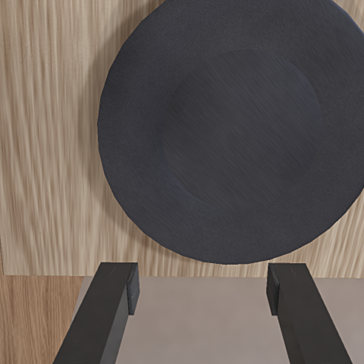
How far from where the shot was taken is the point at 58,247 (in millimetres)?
369

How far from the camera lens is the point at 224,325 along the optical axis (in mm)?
840

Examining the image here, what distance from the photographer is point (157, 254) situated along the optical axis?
0.38 metres

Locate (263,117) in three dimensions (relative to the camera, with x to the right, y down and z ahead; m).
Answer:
(0.074, -0.058, 0.336)

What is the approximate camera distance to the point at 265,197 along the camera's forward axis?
36.4cm

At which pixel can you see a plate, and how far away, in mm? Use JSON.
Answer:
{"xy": [241, 125], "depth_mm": 337}

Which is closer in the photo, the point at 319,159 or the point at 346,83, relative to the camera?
the point at 346,83

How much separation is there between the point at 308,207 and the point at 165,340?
1.794 feet

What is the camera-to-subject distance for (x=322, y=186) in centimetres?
35.8

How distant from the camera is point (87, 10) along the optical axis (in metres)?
0.30

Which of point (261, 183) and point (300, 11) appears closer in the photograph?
point (300, 11)

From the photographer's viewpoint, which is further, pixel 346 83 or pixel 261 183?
pixel 261 183

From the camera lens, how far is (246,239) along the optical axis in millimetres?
369

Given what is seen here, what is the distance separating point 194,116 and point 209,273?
0.17m

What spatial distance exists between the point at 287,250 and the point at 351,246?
0.08 m

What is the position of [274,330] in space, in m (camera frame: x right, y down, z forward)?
(0.208, 0.335, 0.836)

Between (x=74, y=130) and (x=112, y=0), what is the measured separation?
110mm

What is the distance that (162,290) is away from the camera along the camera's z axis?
94.6 centimetres
